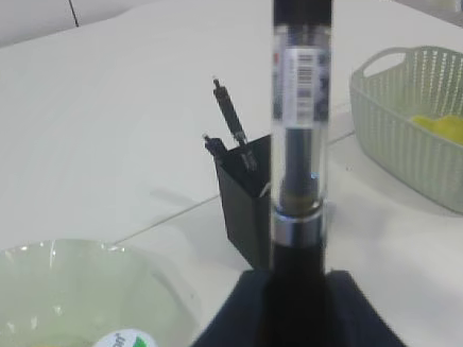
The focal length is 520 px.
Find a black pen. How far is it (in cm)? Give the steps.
Location: (220, 92)
Edges: (214, 77), (253, 171)
Apparent size = sqrt((253 - 214)^2 + (171 - 77)^2) = 102 px
Actual size ≈ 9.5 cm
Depth = focal length * actual size / apparent size = 520 * 9.5 / 102 = 48.4 cm
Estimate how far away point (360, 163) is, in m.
0.622
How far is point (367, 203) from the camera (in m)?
0.567
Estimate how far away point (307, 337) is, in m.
0.105
